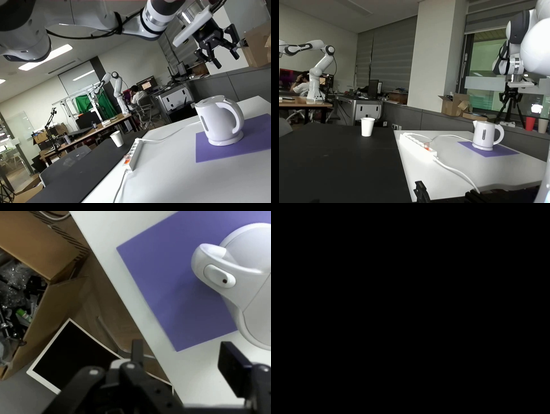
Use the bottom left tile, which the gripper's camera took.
Q1. Estimate the actual length of the oval white button at column 217, row 276. I need it in mm. Answer in a sentence.
A1. I'd guess 39 millimetres.

Q2. Before the grasp: does the oval white button at column 217, row 276 fit within a 30 millimetres grip aperture?
A2. yes

Q3. Of the oval white button at column 217, row 276 and the brown cardboard box at column 51, row 317, which lies nearer to the camera? Tell me briefly.
A3. The oval white button, I think.

